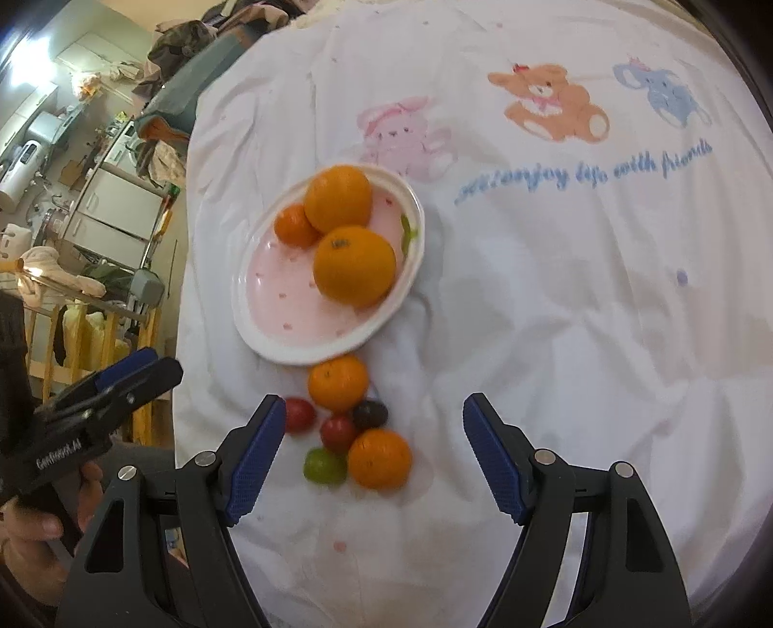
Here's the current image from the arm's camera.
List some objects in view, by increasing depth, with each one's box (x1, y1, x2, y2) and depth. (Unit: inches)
orange fruit: [347, 428, 413, 490], 6.8 in
green fruit: [303, 448, 347, 485], 7.7 in
red fruit: [320, 415, 359, 456], 7.8 in
orange fruit: [313, 227, 396, 307], 7.8 in
green fruit: [352, 400, 388, 431], 7.8 in
orange fruit: [308, 355, 369, 413], 7.8 in
red fruit: [286, 398, 316, 434], 8.7 in
orange fruit: [304, 165, 372, 234], 8.9 in
orange fruit: [273, 203, 321, 249], 10.1 in
pink and white plate: [231, 164, 425, 366], 10.7 in

